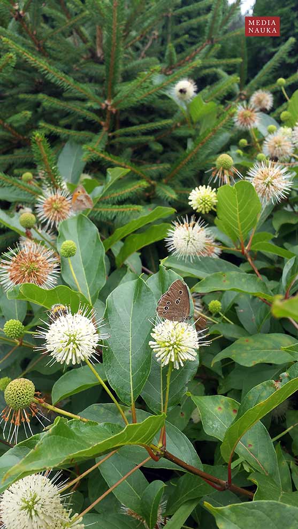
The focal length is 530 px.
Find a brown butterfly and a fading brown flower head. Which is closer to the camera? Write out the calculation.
Brown butterfly: at (175, 302), depth ≈ 26.4 cm
Fading brown flower head: at (54, 207), depth ≈ 42.0 cm
Compare the depths: 26.4 < 42.0
Closer to the camera: brown butterfly
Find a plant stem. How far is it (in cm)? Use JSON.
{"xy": [110, 490], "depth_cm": 25.1}
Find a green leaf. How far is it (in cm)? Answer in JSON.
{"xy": [82, 442], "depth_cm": 21.8}
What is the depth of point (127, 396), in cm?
26.4
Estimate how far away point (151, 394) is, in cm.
28.0
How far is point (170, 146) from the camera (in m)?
0.578
